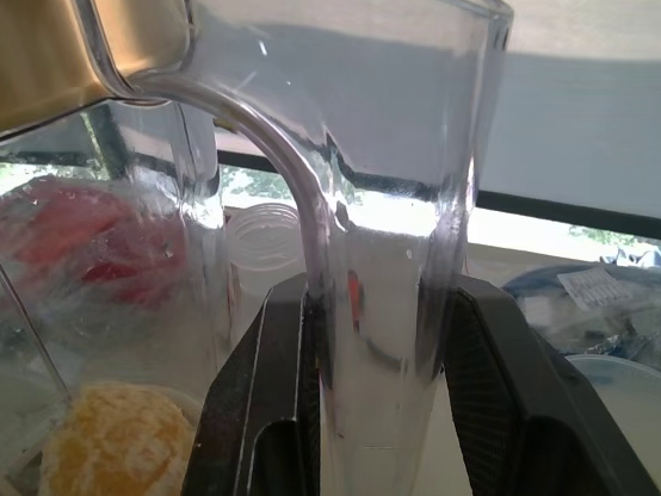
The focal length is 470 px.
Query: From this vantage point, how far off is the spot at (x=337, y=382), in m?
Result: Approximately 0.083 meters.
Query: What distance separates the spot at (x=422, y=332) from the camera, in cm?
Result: That's 8.2 centimeters.
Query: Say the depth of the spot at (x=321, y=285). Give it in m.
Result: That's 0.076 meters.
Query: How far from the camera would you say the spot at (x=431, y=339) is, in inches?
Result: About 3.3 inches from the camera.
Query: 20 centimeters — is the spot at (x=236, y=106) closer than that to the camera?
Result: yep
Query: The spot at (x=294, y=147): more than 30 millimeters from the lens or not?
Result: yep
